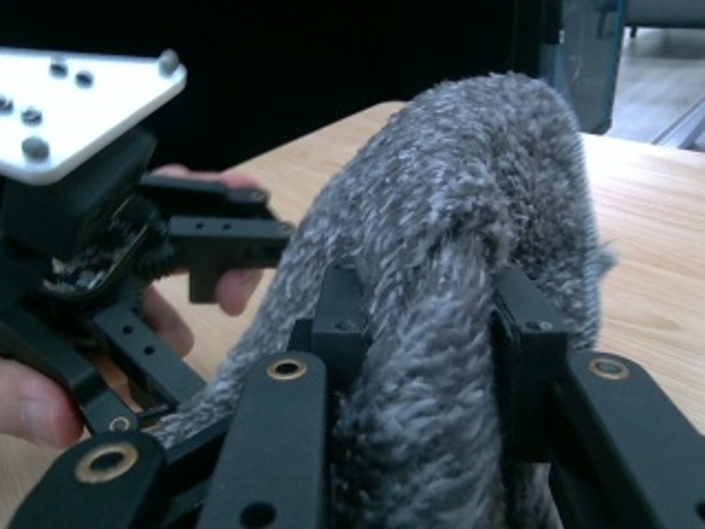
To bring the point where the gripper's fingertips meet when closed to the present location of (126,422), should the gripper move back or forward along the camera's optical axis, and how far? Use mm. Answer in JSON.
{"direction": "forward", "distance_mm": 22}

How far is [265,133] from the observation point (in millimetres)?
1182

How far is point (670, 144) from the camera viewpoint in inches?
62.86

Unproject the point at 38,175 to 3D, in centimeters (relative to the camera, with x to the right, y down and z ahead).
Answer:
(-7.5, -2.2, 11.9)

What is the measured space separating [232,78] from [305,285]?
1106 millimetres

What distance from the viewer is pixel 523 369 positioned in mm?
73

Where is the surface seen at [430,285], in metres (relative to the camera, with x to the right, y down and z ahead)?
(0.013, 0.003, 0.077)

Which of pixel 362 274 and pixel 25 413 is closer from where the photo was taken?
pixel 362 274

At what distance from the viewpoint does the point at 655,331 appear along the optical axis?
0.261 m

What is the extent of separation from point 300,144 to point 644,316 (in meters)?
0.444

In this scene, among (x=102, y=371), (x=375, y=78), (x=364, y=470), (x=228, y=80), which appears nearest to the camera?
(x=364, y=470)

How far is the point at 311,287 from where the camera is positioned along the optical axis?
100 millimetres

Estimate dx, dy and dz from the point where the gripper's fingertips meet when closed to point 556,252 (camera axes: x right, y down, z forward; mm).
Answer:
(34, -11, 0)

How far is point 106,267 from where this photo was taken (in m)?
0.155

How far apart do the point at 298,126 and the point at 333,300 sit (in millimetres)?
1240

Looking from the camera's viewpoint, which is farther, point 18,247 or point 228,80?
point 228,80

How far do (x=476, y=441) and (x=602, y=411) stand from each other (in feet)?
0.059

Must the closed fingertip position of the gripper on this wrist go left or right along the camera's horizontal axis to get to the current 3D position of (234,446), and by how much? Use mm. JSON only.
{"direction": "left", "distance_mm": 29}

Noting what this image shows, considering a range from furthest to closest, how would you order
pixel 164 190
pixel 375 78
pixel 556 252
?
pixel 375 78
pixel 164 190
pixel 556 252

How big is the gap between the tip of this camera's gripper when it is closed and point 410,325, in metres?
0.036

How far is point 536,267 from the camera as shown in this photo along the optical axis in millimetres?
111

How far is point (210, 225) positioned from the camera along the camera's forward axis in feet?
0.608

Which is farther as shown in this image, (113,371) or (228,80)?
(228,80)

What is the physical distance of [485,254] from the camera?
83mm

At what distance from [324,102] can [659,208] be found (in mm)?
1084

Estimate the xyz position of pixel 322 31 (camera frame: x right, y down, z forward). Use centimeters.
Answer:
(-7.7, -61.4, 126.6)
